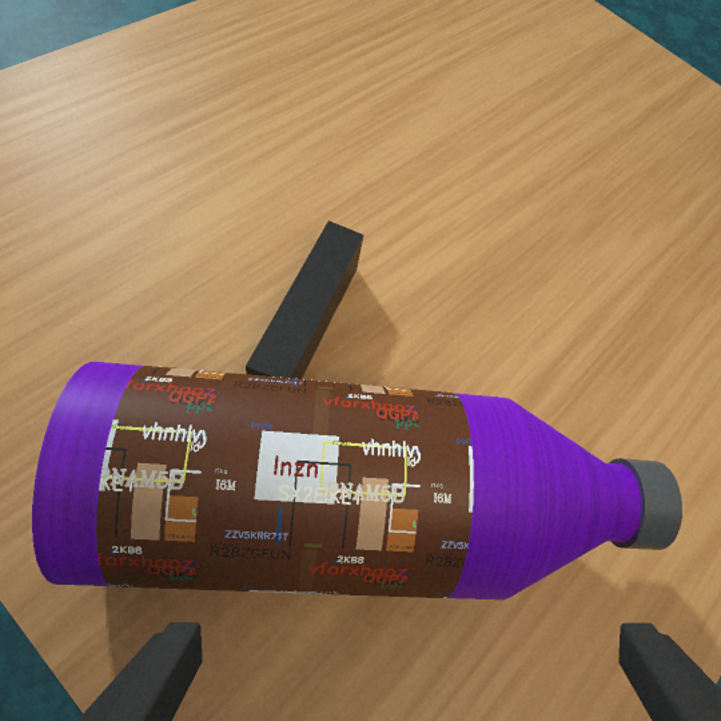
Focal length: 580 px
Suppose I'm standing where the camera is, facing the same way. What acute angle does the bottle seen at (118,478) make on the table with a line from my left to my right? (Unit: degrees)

2

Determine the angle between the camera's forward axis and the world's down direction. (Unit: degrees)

29

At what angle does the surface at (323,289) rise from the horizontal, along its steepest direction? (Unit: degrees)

0

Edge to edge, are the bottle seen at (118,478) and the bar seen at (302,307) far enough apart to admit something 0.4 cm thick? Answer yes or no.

Yes.

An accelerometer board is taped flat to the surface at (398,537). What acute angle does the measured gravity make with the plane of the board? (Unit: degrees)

52

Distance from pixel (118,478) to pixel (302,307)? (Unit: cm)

9.9

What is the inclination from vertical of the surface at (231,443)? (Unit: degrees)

89

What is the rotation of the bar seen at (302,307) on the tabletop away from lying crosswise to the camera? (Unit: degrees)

69

